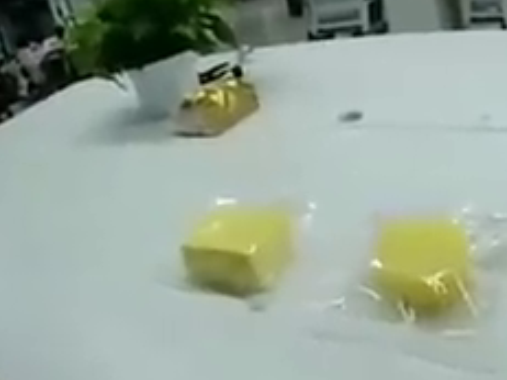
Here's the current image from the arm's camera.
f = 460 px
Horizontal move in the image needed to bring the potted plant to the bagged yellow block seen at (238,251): right.
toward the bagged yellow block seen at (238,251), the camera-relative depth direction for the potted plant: closer
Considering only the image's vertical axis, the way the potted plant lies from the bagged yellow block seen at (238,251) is up.
